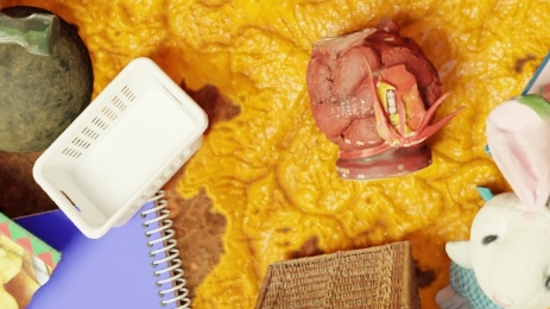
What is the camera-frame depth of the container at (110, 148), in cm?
84.3
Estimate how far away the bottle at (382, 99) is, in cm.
78.6
